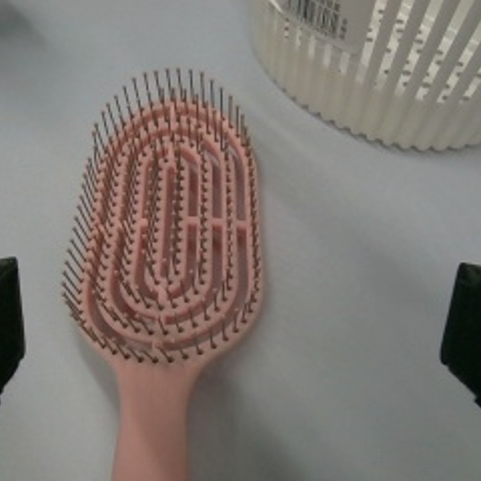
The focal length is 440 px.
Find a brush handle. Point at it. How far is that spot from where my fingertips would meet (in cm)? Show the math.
Where the fingertips would meet: at (222, 265), depth ≈ 11.2 cm
Brush handle: at (151, 451), depth ≈ 12.3 cm
Ahead = object depth - fingertip depth = 12.3 - 11.2 = 1.1 cm
Right of the fingertips ≈ -1.9 cm
Down from the fingertips ≈ 5.3 cm
Distance = √(ahead² + right² + down²) = √(1.1² + (-1.9)² + 5.3²) = 5.7 cm
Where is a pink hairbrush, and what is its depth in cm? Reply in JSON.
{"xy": [163, 275], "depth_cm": 16.0}
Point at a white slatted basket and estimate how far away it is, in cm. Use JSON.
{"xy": [455, 65], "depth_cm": 15.4}
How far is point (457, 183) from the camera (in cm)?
18.3
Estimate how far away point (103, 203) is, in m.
0.184
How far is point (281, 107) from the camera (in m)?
0.212
